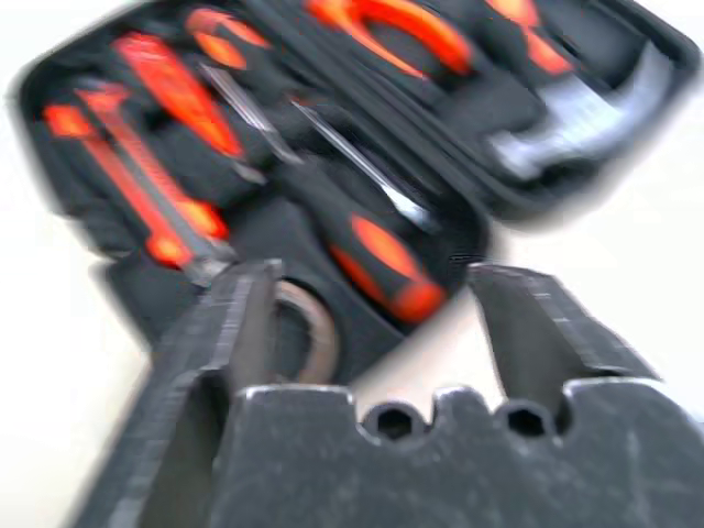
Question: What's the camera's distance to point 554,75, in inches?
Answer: That's 8.4 in.

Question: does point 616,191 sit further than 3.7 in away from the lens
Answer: yes

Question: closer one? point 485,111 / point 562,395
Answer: Point 562,395, I think.

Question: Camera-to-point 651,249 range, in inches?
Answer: I'd estimate 7.9 in.

